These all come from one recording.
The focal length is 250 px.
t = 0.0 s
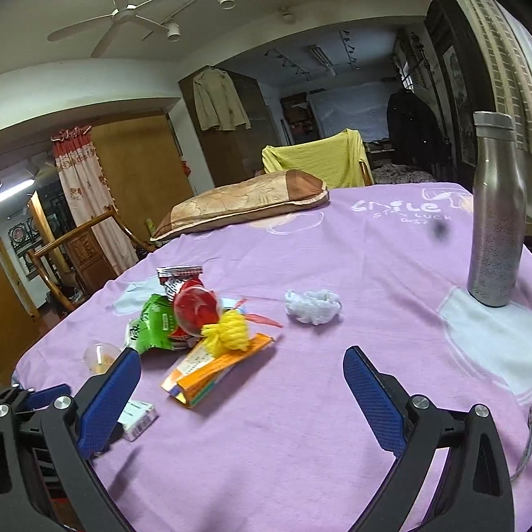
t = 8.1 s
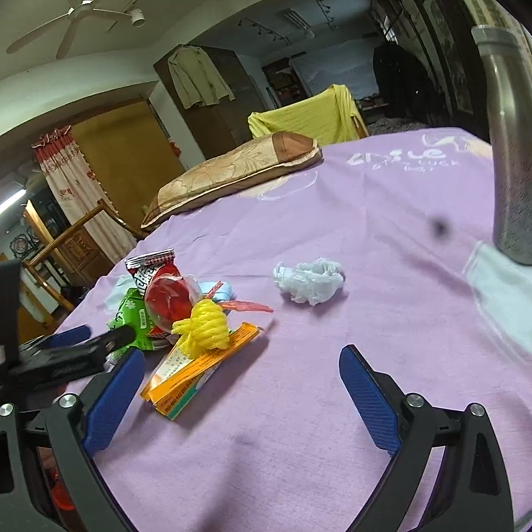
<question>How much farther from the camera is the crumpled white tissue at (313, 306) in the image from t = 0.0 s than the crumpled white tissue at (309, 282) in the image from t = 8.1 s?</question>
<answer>57 mm</answer>
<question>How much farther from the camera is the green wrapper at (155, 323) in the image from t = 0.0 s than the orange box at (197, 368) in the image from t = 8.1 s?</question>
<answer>111 mm</answer>
